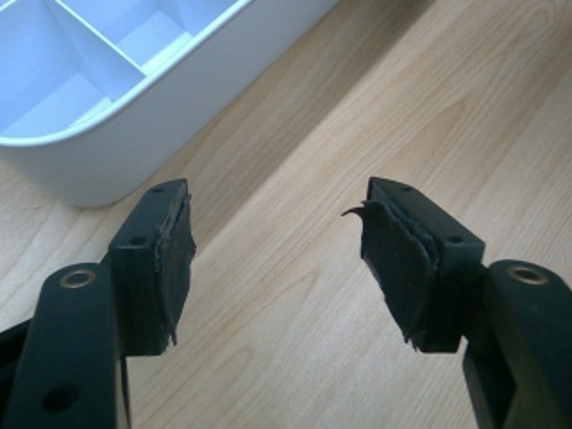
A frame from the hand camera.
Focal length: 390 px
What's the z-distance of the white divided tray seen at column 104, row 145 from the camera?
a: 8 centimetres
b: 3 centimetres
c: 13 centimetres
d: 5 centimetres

c

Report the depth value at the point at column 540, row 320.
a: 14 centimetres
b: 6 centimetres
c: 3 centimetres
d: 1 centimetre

b

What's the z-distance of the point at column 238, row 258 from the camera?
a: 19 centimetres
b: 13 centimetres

a

